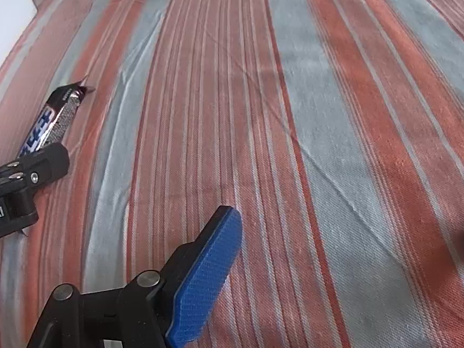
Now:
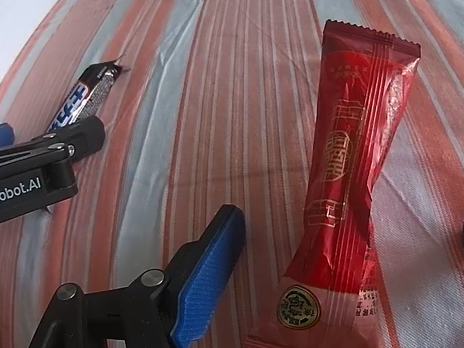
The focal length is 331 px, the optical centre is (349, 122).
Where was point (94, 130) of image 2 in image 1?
[57, 156]
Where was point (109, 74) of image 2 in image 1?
[74, 96]
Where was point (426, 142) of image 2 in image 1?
[379, 148]
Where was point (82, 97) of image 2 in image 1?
[49, 120]
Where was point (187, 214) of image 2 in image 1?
[146, 232]
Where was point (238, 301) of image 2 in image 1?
hidden
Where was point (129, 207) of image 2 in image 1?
[95, 227]
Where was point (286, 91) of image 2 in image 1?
[239, 104]
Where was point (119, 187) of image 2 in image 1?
[85, 207]
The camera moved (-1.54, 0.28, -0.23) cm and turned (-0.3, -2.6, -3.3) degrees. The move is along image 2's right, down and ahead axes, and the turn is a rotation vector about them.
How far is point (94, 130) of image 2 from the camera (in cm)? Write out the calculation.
Match in image 1: (57, 156)
Lens distortion: too large to triangulate
Estimated depth ≈ 13.2 cm
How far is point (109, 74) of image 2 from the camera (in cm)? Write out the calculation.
Match in image 1: (74, 96)
Lens distortion: too large to triangulate
Estimated depth ≈ 16.4 cm
